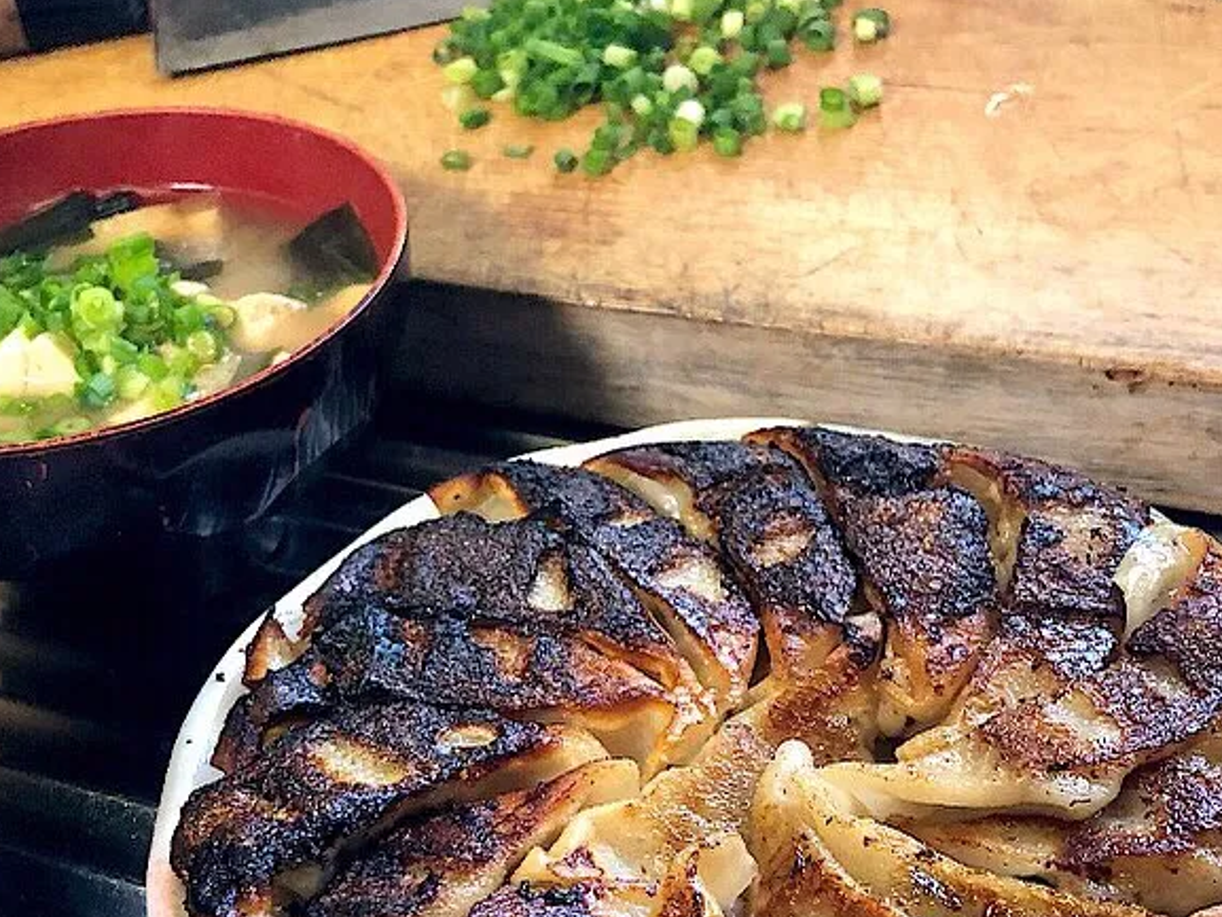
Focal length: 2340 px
range to the chopped scallion pile at (653, 51) (centimetres): 53.0
